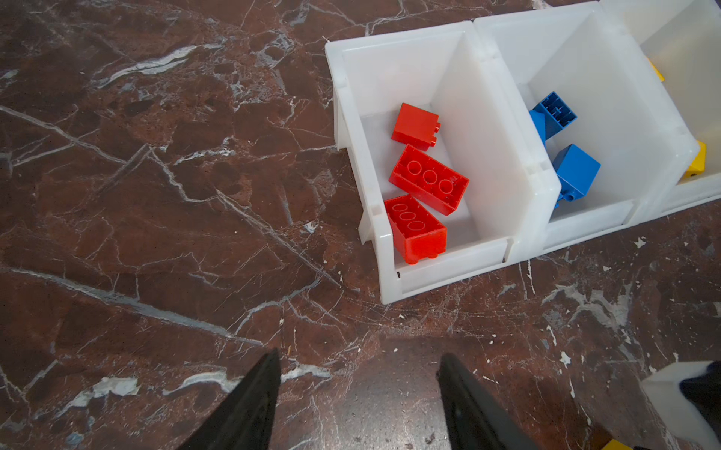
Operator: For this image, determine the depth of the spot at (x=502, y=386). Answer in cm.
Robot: The distance between the lens and the spot at (x=502, y=386) is 21.4 centimeters.
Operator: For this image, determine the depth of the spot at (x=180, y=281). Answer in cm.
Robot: The distance between the lens and the spot at (x=180, y=281) is 21.3 centimeters.
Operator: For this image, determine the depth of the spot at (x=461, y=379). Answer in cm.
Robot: The distance between the lens and the spot at (x=461, y=379) is 7.7 centimeters.
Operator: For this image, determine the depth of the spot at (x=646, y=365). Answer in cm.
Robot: The distance between the lens and the spot at (x=646, y=365) is 22.7 centimeters.
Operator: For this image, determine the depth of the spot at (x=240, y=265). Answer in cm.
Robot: The distance between the lens and the spot at (x=240, y=265) is 22.0 centimeters.
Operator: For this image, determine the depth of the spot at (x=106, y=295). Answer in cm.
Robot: The distance between the lens and the spot at (x=106, y=295) is 20.6 centimeters.
